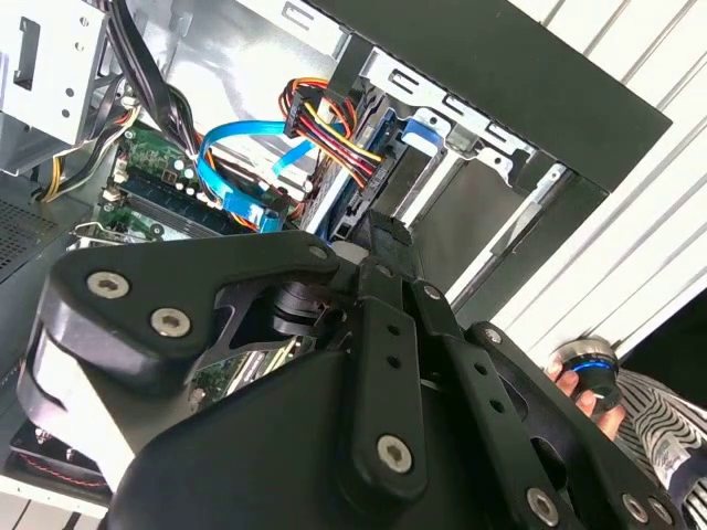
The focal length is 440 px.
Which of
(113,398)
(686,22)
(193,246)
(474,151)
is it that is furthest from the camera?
(686,22)

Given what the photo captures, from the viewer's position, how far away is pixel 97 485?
0.342 metres

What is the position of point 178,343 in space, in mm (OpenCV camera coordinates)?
(-28, 13, 70)

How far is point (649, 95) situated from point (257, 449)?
39.7 cm

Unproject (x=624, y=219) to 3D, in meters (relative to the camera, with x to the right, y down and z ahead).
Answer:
(0.245, -0.038, 0.389)

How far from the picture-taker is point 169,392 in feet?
0.236

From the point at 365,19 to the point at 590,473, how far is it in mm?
156

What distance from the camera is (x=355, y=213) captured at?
0.731ft

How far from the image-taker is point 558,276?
0.424 meters

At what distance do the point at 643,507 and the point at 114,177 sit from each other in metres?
0.369

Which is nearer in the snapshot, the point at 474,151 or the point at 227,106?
the point at 474,151

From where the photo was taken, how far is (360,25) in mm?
160

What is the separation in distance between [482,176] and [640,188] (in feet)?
0.568

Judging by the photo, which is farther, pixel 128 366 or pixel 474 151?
pixel 474 151

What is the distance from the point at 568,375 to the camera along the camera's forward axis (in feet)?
1.479

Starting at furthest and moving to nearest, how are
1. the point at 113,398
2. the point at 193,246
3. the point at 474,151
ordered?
the point at 474,151 → the point at 193,246 → the point at 113,398

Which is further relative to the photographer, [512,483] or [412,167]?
[412,167]

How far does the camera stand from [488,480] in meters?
0.073

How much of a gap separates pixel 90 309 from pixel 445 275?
0.822ft

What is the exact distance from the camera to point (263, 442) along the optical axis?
0.216ft

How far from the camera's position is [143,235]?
1.273ft

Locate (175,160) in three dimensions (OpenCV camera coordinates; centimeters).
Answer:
(-14.2, -8.1, 35.0)

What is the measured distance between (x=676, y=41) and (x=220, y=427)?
0.408m
